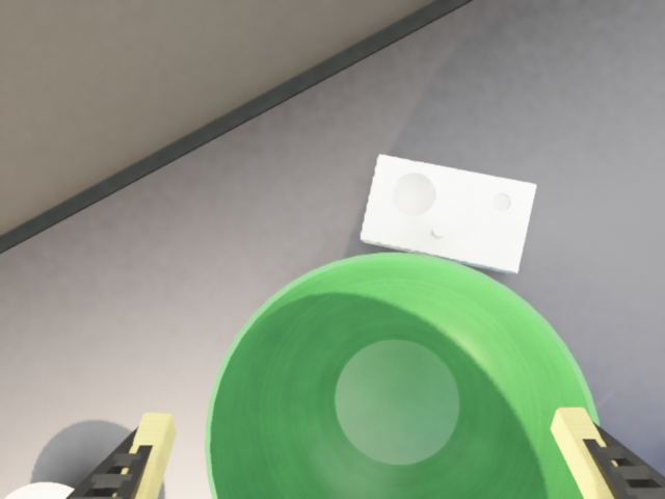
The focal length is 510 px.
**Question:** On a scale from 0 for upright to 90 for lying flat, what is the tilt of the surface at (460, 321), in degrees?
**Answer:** 44°

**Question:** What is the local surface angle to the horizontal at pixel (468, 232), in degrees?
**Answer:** 0°

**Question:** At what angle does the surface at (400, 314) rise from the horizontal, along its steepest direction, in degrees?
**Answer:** 41°

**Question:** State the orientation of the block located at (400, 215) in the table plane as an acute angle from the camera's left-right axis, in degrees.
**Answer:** 13°

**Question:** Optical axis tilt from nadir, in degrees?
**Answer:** 8°

